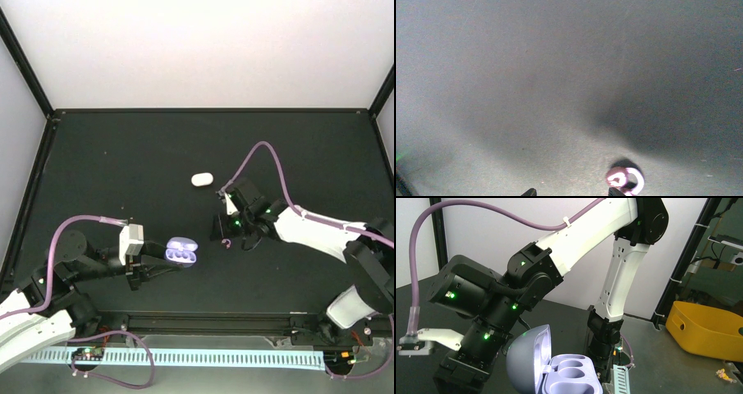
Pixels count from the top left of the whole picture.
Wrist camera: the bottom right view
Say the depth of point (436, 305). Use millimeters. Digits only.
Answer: 606
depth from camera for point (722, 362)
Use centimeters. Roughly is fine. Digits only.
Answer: 63
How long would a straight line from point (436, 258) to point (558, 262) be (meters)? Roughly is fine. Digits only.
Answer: 0.84
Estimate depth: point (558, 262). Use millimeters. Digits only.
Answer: 275
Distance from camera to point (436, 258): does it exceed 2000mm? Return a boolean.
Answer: false
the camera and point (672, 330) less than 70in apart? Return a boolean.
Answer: true
